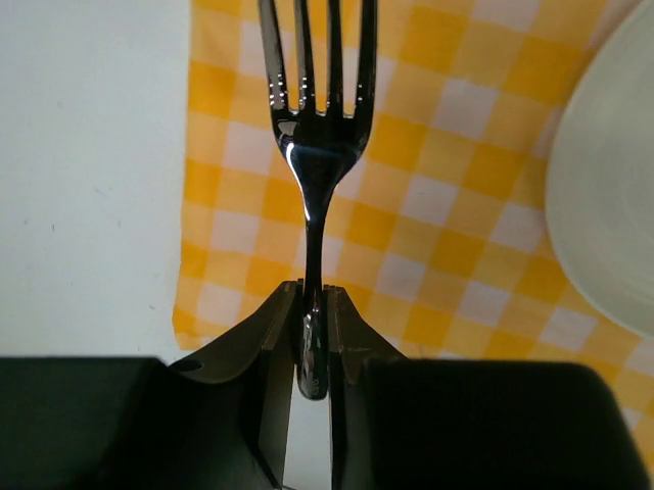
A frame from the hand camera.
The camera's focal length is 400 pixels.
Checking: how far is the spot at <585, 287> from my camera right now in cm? 20.6
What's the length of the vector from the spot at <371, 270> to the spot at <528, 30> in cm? 14.4
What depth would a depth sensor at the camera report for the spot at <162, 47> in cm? 21.9
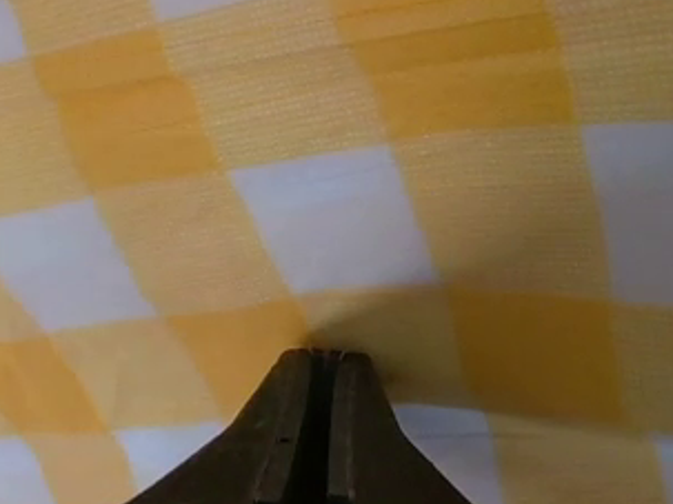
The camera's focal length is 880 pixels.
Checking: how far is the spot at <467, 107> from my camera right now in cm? 10.7
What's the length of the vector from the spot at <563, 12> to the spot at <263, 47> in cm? 3.9
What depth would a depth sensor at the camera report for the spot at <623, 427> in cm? 12.3
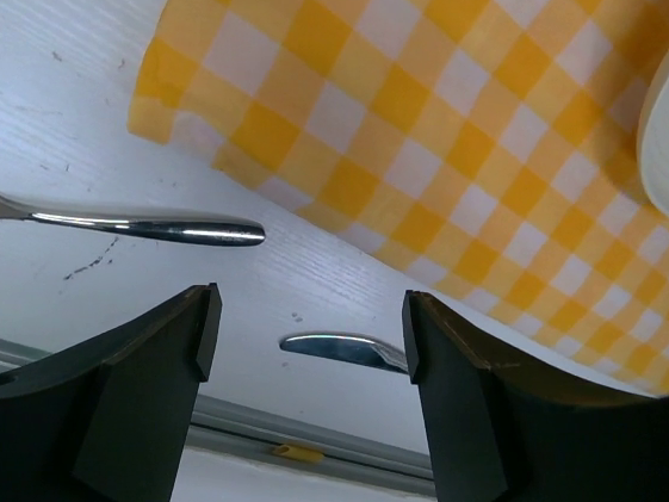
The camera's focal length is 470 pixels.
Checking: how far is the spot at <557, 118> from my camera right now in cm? 26.6
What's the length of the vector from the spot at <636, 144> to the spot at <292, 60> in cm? 22.2
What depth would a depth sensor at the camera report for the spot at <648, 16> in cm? 24.7
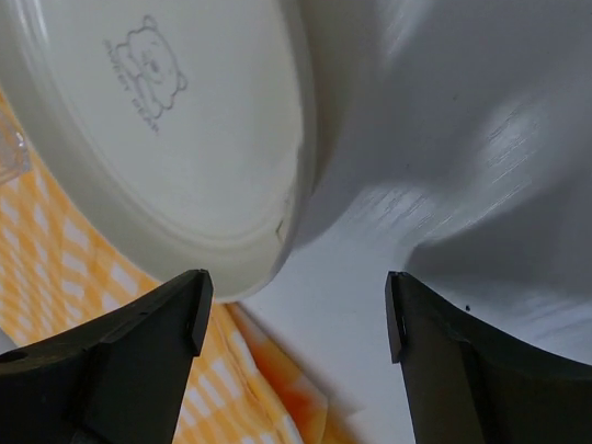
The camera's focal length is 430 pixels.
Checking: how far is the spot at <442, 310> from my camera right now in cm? 10.3
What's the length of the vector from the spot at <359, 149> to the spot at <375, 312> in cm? 6.9
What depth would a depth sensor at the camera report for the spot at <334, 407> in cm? 22.6
